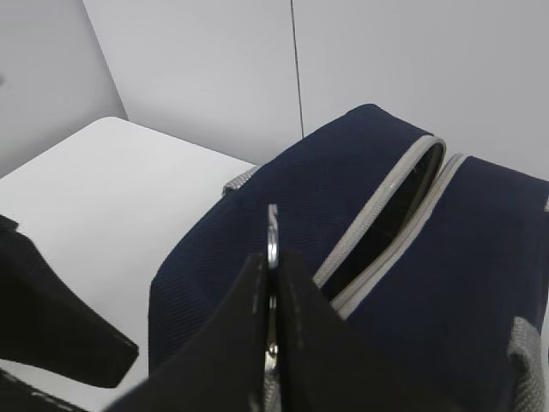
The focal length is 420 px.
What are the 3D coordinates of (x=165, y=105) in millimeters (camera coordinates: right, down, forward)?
(-196, -151, 750)

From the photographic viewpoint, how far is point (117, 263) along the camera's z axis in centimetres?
49.6

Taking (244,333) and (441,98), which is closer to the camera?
(244,333)

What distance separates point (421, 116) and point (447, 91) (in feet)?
0.13

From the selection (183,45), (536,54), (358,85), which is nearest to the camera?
(536,54)

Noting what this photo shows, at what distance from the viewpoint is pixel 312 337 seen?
7.6 centimetres

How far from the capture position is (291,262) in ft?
0.35

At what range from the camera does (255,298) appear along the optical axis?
90mm

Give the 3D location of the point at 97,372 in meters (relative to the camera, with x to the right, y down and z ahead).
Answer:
(-0.072, 0.073, 0.170)

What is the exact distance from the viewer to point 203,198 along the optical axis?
0.56 m

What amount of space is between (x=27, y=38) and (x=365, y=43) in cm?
54.8

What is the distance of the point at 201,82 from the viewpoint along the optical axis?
64.9 cm

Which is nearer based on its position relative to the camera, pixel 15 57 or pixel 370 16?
pixel 370 16

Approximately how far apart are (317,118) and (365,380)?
0.49m

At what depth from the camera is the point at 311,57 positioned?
1.605 ft

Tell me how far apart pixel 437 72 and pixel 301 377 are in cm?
40.2

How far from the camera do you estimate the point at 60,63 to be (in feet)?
2.39
